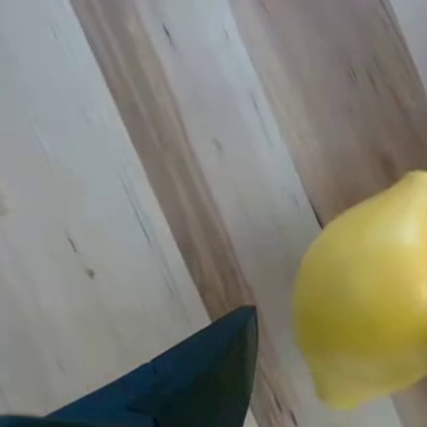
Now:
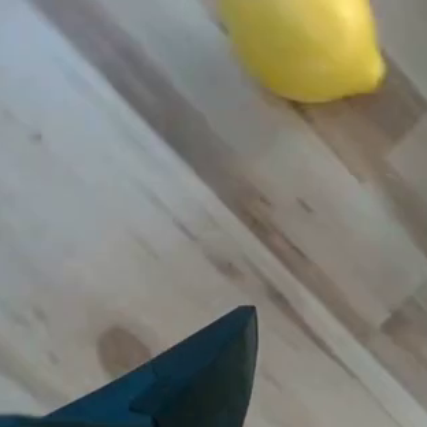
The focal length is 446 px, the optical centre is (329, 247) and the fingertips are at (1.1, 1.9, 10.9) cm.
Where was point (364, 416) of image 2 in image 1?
out of view
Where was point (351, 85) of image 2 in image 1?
[415, 378]
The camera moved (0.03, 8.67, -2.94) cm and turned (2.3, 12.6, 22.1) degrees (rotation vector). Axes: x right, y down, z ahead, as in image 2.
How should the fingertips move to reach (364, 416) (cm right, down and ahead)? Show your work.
Match in image 1: out of view, so can't triangulate
Estimated depth ≈ 17.8 cm
Right of the camera = (x - centre x) * depth / focal length = (364 - 329) * 17.8 / 446 = 1.4 cm
Down from the camera = (y - centre y) * depth / focal length = (416 - 247) * 17.8 / 446 = 6.7 cm
Offset = (right, down, depth) - fingertips = (1.4, 6.7, 17.8) - (1.1, 1.9, 10.9) = (0.3, 4.8, 6.9) cm
If I closed now, would that point be between the fingertips? no
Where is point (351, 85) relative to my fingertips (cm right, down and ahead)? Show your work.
Match in image 1: (415, 378)
Lens distortion: small
With the camera's turn undone = (415, 378) rotated by (-2.3, -12.6, -22.1) degrees = (364, 370)
Parallax in y = 370 - 85 = 285 px
Pixels from centre = 370 - 247 = 123 px
Depth = (focal length * move down - pixels from centre * move ahead) / parallax = (446 * 8.67 - 123 * (-2.94)) / 285 = (3866.82 - (-361.62)) / 285 = 4228.44 / 285 = 14.8 cm
Right of the camera = (x - centre x) * depth / focal length = (351 - 329) * 14.8 / 446 = 0.7 cm
Down from the camera = (y - centre y) * depth / focal length = (85 - 247) * 14.8 / 446 = -5.4 cm
Offset = (right, down, depth) - fingertips = (0.7, -5.4, 14.8) - (1.1, 1.9, 10.9) = (-0.4, -7.3, 3.9) cm
If I closed now, would that point be between the fingertips? no
